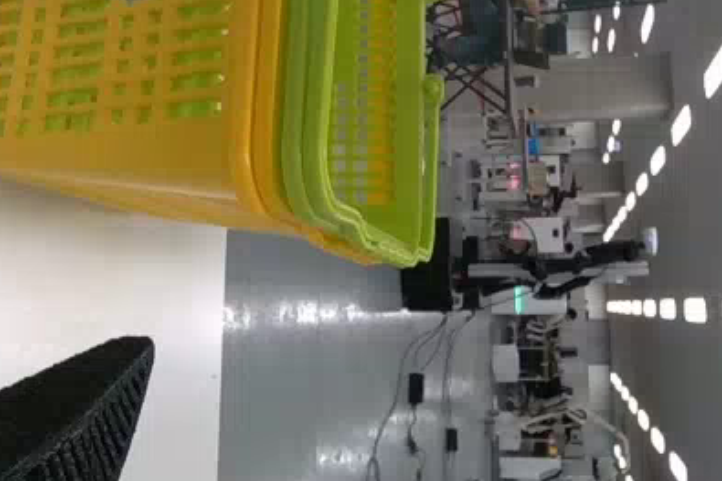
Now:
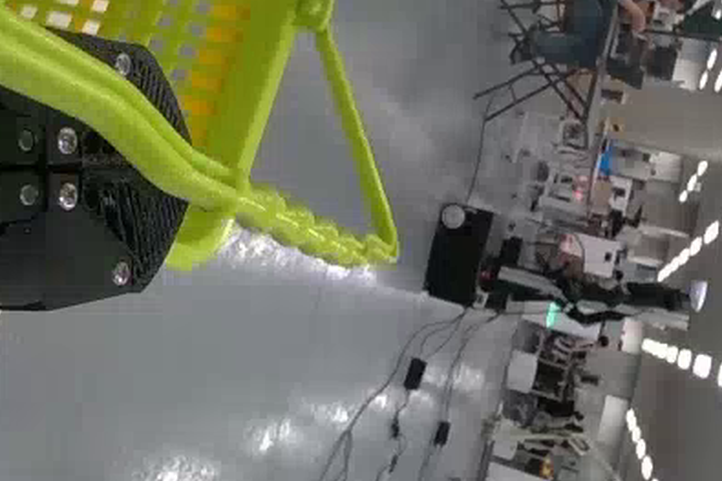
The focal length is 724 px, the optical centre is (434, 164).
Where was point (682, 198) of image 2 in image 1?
[606, 160]
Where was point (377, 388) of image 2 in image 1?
[387, 410]
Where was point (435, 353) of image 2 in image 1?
[429, 364]
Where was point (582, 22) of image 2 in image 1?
[480, 22]
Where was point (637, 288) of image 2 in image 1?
[594, 249]
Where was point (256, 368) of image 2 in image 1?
[284, 417]
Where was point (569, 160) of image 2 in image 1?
[498, 151]
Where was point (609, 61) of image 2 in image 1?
[514, 50]
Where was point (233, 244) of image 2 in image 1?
[238, 306]
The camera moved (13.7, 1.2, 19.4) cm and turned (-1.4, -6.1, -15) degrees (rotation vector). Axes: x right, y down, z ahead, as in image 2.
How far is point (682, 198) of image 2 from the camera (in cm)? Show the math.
Same point in image 1: (606, 160)
Lens distortion: small
With the camera's turn undone = (606, 160) rotated by (1.4, 6.1, 15) degrees = (686, 198)
Disparity in x = 686 − 682 = 4 px, too small to triangulate
Depth ≈ 1037.7 cm
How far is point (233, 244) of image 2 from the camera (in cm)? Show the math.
Same point in image 1: (238, 306)
Lens distortion: small
With the camera's turn undone = (238, 306) rotated by (1.4, 6.1, 15) degrees = (292, 241)
Disparity in x = 292 − 233 = 59 px
Pixels from centre = 292 − 434 = -142 px
Depth = (focal length × move right − pixels from centre × move ahead) ÷ disparity = (724 × 13.7 − (-142) × 19.4) ÷ 59 = (9918.8 − (-2754.8)) ÷ 59 = 12673.6 ÷ 59 = 214.8 cm
